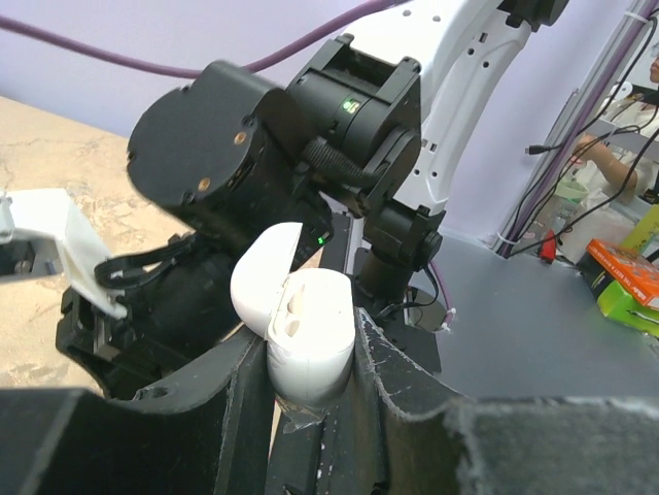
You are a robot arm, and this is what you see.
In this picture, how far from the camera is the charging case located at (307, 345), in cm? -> 10.2
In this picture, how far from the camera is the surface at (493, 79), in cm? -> 37.3
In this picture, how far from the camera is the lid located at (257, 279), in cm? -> 11.6
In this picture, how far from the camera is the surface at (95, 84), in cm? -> 71.6
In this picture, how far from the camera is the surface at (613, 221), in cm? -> 78.4
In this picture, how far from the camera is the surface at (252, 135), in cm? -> 14.8
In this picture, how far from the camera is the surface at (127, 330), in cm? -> 18.7
